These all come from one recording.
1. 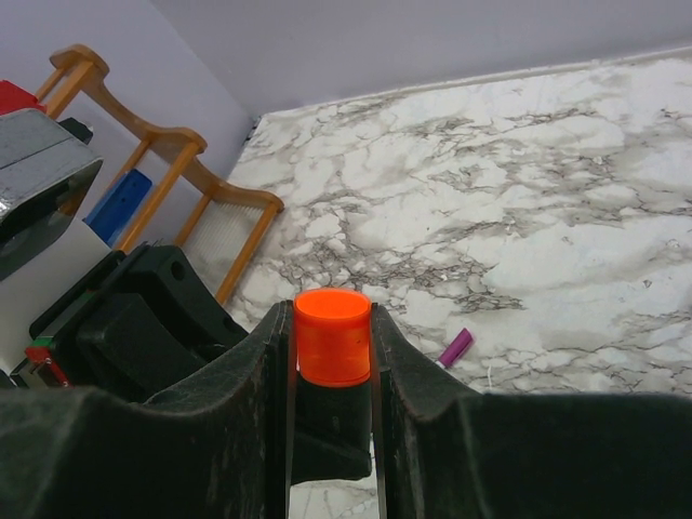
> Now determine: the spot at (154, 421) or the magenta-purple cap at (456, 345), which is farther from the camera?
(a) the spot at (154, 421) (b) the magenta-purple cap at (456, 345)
(b) the magenta-purple cap at (456, 345)
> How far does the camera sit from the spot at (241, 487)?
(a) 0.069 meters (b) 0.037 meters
(a) 0.069 meters
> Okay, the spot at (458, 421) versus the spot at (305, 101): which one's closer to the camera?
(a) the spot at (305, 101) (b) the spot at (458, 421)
(b) the spot at (458, 421)
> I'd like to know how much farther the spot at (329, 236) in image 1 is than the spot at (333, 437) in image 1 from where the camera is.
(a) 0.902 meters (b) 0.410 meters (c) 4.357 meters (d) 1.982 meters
(b) 0.410 meters
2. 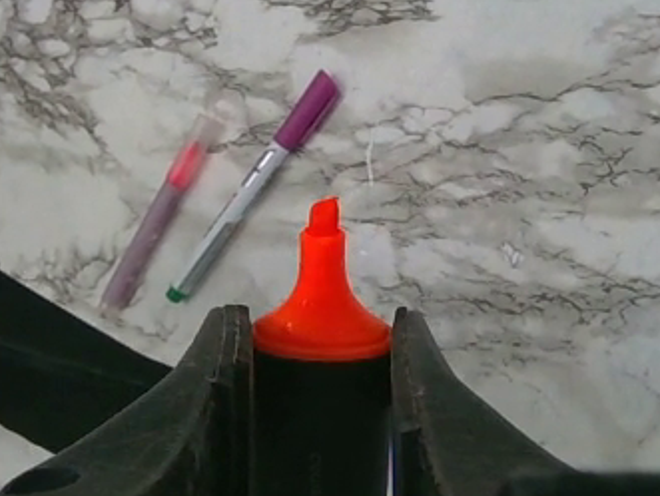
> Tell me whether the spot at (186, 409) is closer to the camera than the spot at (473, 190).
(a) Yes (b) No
(a) Yes
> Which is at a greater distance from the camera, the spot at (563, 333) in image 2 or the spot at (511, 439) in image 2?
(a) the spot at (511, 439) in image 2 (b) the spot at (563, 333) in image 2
(b) the spot at (563, 333) in image 2
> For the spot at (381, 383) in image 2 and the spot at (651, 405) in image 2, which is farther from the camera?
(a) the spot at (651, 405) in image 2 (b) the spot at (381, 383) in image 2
(a) the spot at (651, 405) in image 2
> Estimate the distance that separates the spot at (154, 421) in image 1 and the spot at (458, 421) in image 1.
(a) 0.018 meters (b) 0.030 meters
(b) 0.030 meters
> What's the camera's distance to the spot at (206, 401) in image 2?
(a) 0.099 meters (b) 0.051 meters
(a) 0.099 meters
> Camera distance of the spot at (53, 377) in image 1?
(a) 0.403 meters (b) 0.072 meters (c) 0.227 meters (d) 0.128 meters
(d) 0.128 meters
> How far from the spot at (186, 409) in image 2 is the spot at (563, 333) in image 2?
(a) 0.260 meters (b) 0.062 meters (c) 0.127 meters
(a) 0.260 meters
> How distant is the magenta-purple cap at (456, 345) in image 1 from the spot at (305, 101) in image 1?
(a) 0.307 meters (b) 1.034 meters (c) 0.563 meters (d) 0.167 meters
(c) 0.563 meters
